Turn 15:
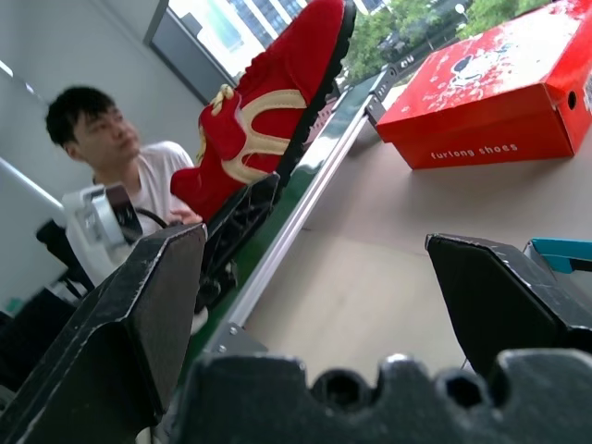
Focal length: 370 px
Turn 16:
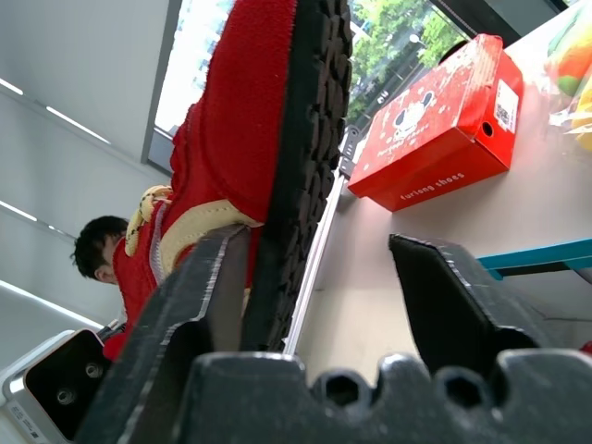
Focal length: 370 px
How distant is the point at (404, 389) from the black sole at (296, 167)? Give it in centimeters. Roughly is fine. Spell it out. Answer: Seven centimetres.
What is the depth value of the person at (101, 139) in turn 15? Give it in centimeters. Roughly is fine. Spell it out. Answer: Ninety-two centimetres.
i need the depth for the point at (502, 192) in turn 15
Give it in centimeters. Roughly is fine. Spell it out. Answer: Thirty-seven centimetres.
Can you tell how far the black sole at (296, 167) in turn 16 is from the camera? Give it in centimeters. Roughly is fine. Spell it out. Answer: Ten centimetres.
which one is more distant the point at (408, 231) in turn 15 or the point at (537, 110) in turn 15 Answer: The point at (408, 231) in turn 15.
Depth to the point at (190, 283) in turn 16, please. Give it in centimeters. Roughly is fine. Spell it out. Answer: Seven centimetres.
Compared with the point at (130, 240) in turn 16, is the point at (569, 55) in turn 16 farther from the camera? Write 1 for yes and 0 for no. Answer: 1
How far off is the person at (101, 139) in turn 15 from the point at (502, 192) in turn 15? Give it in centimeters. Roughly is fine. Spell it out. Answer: Ninety centimetres.
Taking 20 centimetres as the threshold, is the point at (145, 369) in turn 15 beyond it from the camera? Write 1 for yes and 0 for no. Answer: 0
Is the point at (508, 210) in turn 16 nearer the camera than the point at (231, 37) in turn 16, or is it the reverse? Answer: The point at (231, 37) in turn 16.
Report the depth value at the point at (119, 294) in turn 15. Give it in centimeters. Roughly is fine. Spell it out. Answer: Six centimetres.
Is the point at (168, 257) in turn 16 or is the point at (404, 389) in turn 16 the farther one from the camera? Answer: The point at (168, 257) in turn 16.
